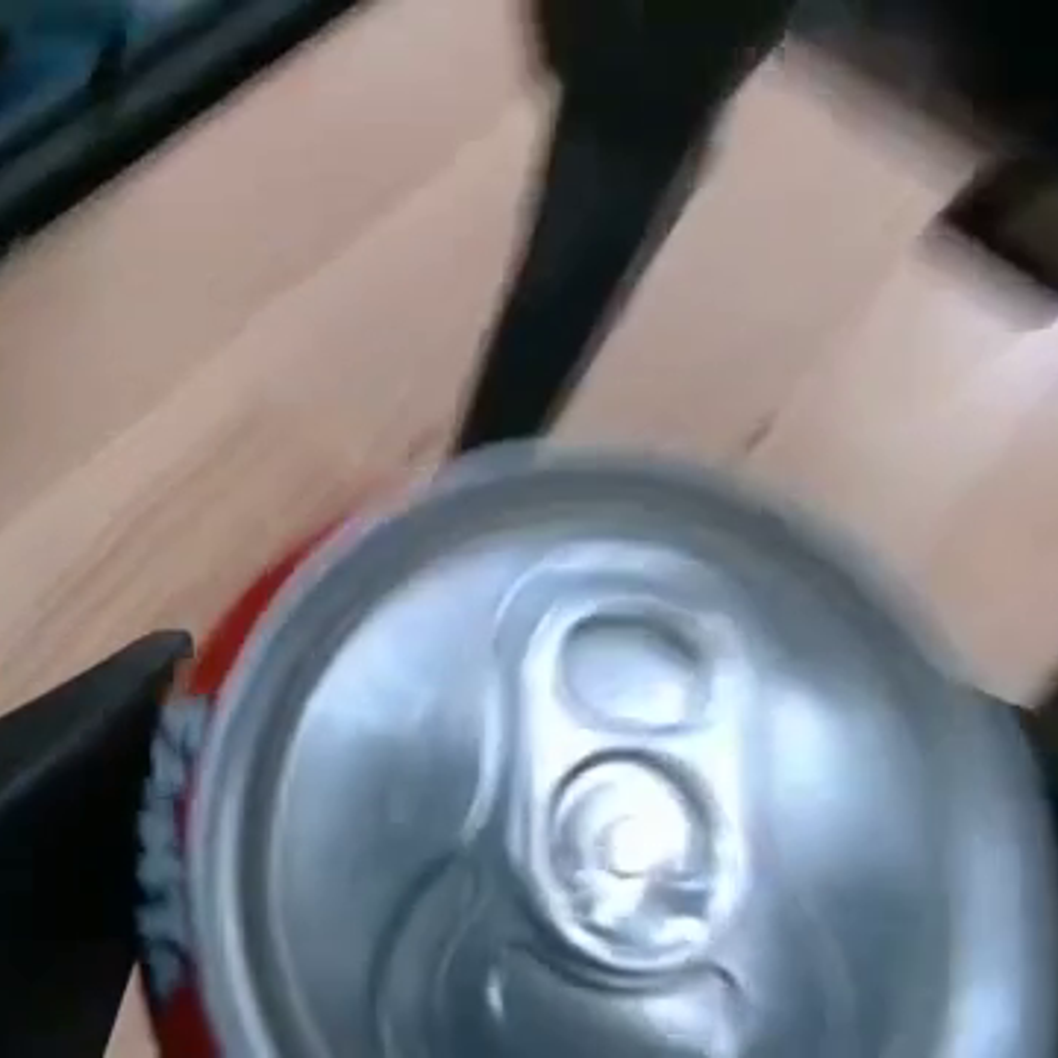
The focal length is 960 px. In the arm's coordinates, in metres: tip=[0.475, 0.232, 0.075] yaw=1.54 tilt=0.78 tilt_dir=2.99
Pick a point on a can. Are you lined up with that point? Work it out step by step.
Can: pixel (606, 809)
Going straight down, the gripper lands at: (494, 694)
Error right in the image ≈ 0.001 m
Error up in the image ≈ -0.017 m
Image right, in the arm's axes = (cos(yaw), sin(yaw)) = (cos(1.54), sin(1.54)) = (0.031, 1.000)
Image up, in the arm's axes = (-sin(yaw), cos(yaw)) = (-1.000, 0.031)
Move = error right × image right + error up × image up = 0.001 × (0.031, 1.000) + (-0.017) × (-1.000, 0.031) = (0.017, 0.000) m
Goal = tip + move = (0.475, 0.232) + (0.017, 0.000) = (0.492, 0.232) m
Distance to move = √(0.017² + 0.000²) = 0.017 m
Lined up (within 0.02 m)? 0.017 < 0.02, so yes
